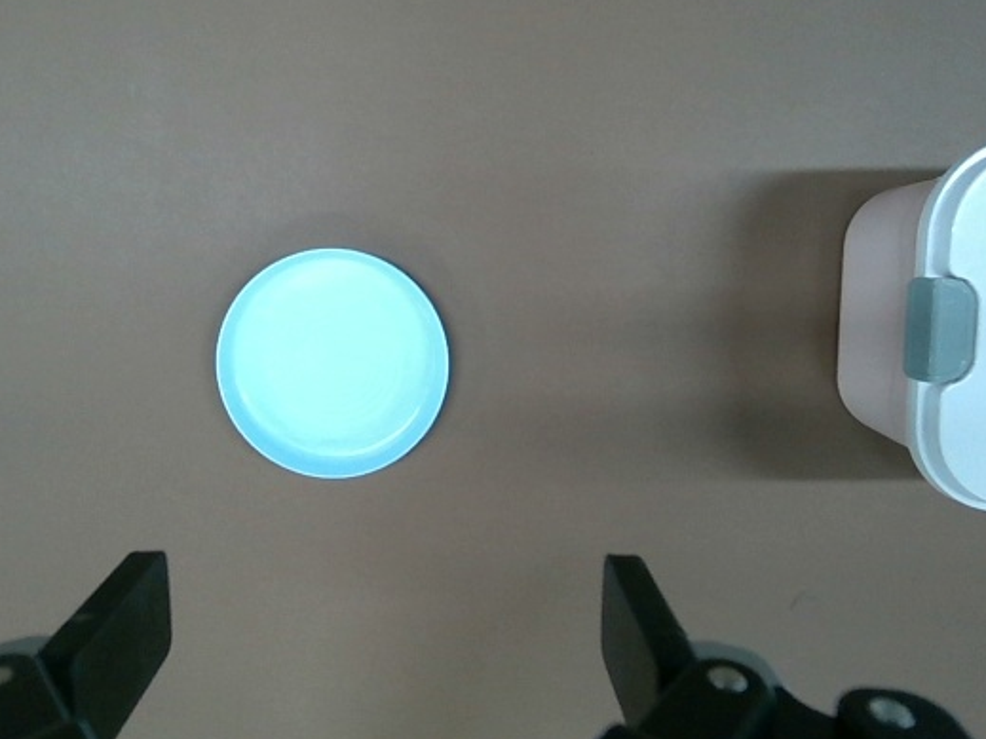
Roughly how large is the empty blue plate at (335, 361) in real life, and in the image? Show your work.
Physical span ≈ 18.7 cm
Edge pixels: (215, 363), (449, 363)
Span in the image = 449 - 215 = 234 px
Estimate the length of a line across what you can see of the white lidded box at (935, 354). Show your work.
Physical span ≈ 19.5 cm
Edge pixels: (935, 181), (935, 485)
Span in the image = 485 - 181 = 304 px
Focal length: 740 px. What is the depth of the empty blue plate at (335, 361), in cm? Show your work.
Depth = focal length × physical span / span in the image = 740 × 18.7 / 234 = 59.1 cm
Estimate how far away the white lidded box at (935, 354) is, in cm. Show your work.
Depth = focal length × physical span / span in the image = 740 × 19.5 / 304 = 47.5 cm
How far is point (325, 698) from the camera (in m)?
0.633
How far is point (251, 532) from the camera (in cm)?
61.8
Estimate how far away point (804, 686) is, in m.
0.638
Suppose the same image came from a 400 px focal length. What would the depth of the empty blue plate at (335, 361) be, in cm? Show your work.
Depth = focal length × physical span / span in the image = 400 × 18.7 / 234 = 32.0 cm
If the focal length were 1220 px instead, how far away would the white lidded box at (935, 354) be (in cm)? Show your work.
Depth = focal length × physical span / span in the image = 1220 × 19.5 / 304 = 78.3 cm
